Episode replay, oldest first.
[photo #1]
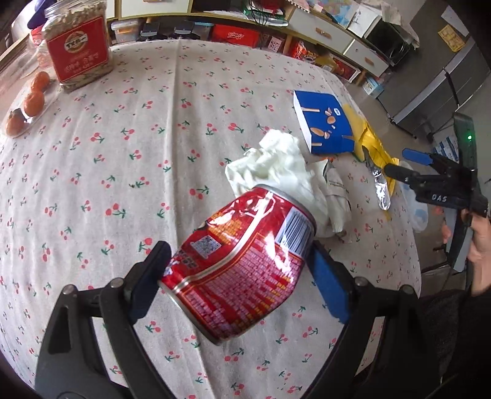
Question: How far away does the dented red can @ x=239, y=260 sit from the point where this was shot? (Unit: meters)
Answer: 0.085 meters

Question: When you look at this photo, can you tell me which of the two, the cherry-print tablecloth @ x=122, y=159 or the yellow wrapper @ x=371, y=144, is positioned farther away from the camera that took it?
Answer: the yellow wrapper

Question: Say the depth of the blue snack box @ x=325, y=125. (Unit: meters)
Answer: 0.219 meters

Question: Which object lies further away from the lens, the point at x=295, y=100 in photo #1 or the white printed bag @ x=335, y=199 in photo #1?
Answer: the point at x=295, y=100 in photo #1

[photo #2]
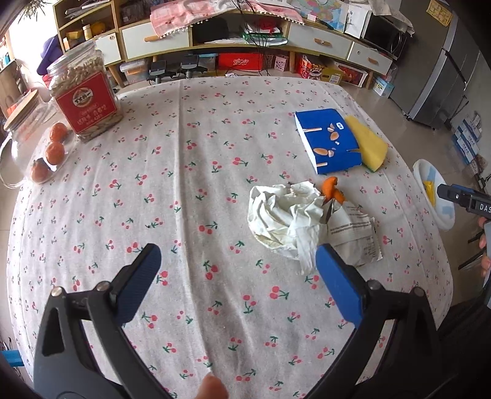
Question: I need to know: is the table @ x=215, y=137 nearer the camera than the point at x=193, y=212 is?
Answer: no

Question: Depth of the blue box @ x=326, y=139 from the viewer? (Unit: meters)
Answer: 0.220 meters

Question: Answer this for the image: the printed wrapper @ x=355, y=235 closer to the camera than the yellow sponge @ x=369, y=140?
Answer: yes

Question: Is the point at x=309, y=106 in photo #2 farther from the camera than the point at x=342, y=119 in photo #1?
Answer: yes

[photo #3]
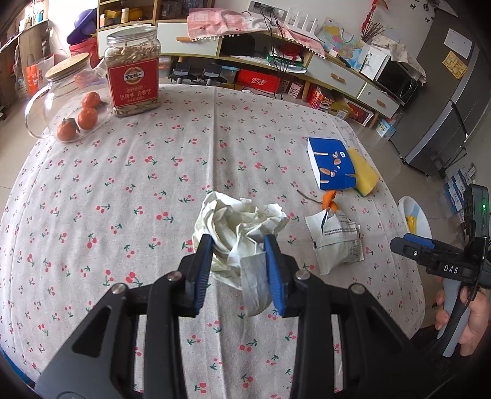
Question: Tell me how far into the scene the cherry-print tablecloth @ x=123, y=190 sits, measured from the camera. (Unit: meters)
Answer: 0.196 meters

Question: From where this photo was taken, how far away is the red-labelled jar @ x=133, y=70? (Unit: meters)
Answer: 0.208 meters

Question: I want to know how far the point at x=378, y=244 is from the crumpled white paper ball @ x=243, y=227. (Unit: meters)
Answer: 0.268 meters

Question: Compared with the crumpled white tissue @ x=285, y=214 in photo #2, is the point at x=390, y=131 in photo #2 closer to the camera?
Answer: no

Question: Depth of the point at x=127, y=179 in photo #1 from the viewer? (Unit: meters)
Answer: 0.148 meters

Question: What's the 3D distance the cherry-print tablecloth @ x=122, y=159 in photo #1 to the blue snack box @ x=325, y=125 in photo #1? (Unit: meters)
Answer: 0.240 meters

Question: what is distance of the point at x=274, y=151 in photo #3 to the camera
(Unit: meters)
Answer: 0.296 meters

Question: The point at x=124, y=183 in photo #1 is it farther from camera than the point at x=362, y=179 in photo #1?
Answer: no

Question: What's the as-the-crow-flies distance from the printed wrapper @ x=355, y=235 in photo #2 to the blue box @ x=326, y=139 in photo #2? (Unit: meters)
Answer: 0.130 meters

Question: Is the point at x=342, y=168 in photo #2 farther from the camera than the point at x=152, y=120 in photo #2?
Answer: no

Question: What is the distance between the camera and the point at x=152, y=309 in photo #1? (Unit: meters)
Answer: 0.116 meters

